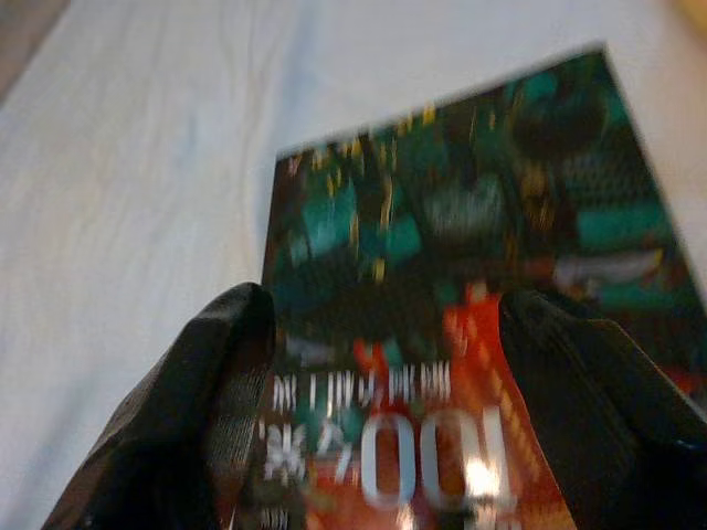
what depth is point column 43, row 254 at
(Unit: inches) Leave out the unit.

13.6

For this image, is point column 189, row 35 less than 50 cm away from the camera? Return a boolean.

True

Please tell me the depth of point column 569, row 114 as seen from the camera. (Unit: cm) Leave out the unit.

16.8

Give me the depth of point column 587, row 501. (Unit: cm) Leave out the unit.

7.0

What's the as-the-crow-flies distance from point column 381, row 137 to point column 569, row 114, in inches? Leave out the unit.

3.1

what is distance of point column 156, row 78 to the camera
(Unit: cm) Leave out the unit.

41.0

